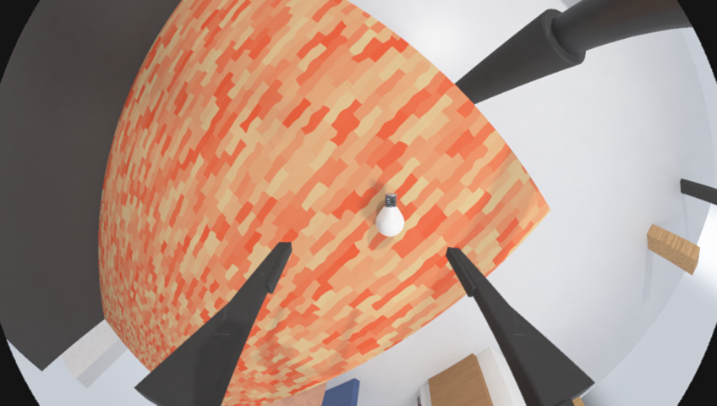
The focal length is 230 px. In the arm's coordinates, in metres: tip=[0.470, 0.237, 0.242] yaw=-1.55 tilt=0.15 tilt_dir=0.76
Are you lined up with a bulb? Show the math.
Bulb: pixel (390, 216)
Going straight down, the gripper lands at: (376, 197)
Gap right in the picture: about 0.016 m
Gap up in the picture: about -0.013 m
Picture right, in the arm's axes = (cos(yaw), sin(yaw)) = (cos(-1.55), sin(-1.55)) = (0.021, -1.000)
Picture up, in the arm's axes = (-sin(yaw), cos(yaw)) = (1.000, 0.021)
Move = gap right * picture right + gap up * picture up = 0.016 * (0.021, -1.000) + (-0.013) * (1.000, 0.021) = (-0.013, -0.016) m
New position = tip + move = (0.470, 0.237) + (-0.013, -0.016) = (0.457, 0.221) m
Length of the move = sqrt((-0.013)^2 + (-0.016)^2) = 0.021 m
Lined up (within 0.02 m)? 0.021 >= 0.02, so no
